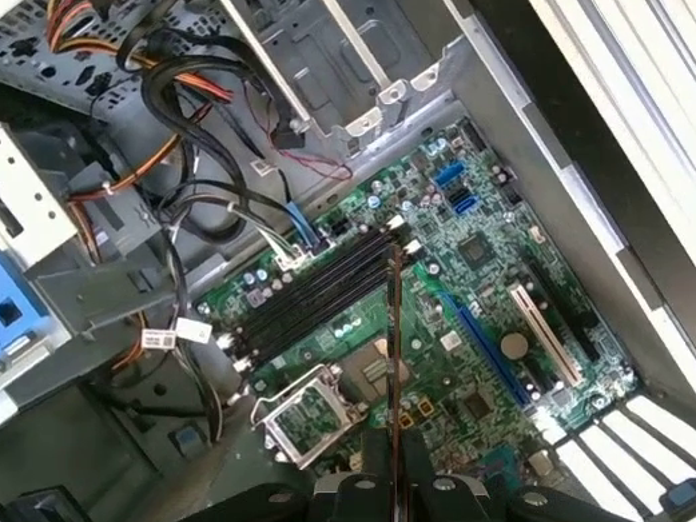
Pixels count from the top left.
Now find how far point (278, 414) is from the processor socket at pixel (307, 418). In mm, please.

~23 millimetres

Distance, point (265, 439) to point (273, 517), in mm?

~289 millimetres

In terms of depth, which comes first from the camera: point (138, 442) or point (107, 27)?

point (107, 27)

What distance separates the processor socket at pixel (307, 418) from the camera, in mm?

~399 millimetres

